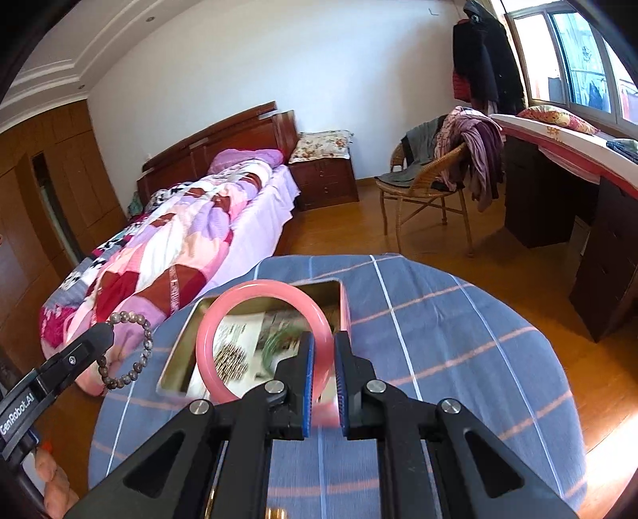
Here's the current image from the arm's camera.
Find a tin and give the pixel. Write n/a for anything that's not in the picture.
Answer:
(342,297)
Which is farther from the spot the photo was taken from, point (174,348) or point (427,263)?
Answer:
point (427,263)
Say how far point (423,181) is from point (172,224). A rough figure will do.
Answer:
approximately 105 centimeters
